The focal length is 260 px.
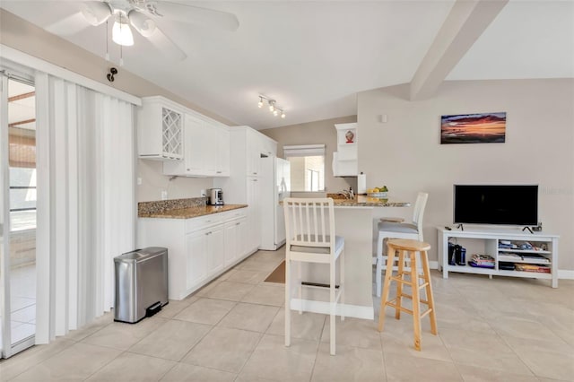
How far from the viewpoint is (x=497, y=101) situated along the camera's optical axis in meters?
3.72

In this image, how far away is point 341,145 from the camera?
4715 mm

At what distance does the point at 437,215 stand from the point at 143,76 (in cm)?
435

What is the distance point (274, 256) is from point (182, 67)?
10.4 feet

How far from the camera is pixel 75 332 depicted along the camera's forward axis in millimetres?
2242

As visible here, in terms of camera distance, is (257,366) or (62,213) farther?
(62,213)

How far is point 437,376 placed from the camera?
1.72 metres

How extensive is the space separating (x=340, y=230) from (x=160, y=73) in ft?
8.85

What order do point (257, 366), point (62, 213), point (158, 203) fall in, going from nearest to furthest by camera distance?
point (257, 366)
point (62, 213)
point (158, 203)

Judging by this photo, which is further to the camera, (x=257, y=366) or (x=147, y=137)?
(x=147, y=137)

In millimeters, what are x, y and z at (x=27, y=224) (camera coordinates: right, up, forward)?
(-2113, -274, 2113)

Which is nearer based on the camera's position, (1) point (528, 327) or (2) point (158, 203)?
(1) point (528, 327)

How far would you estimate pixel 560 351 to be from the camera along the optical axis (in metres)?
1.98

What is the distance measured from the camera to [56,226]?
2.13 meters

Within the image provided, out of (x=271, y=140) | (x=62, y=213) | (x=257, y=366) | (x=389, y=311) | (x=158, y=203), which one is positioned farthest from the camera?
(x=271, y=140)

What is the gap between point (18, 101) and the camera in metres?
2.03

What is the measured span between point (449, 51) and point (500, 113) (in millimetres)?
1929

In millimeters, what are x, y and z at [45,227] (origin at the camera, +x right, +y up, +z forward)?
(-1905, -286, 2047)

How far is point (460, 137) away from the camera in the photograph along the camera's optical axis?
380cm

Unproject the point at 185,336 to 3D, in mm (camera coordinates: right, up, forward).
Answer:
(-855, -1224, 2182)

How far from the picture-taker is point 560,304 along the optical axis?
9.14 ft

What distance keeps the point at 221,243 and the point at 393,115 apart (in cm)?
321

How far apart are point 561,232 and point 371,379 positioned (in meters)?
3.82
